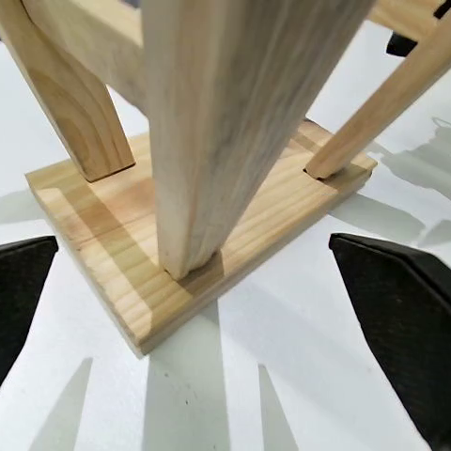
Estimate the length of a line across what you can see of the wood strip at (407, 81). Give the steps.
True span ≈ 2.0 cm
Edge pixels: (396, 70), (420, 95)
Span in pixels = √((420 - 396)² + (95 - 70)²) = 35 px
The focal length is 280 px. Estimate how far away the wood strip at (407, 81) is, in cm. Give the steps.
Distance from the camera = focal length × true span / span in pixels = 280 × 2.0 / 35 = 16.0 cm
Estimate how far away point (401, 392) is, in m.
0.067
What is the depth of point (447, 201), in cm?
25.2
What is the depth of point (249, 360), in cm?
14.8
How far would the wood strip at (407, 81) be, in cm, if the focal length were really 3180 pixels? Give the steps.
Distance from the camera = focal length × true span / span in pixels = 3180 × 2.0 / 35 = 181.7 cm
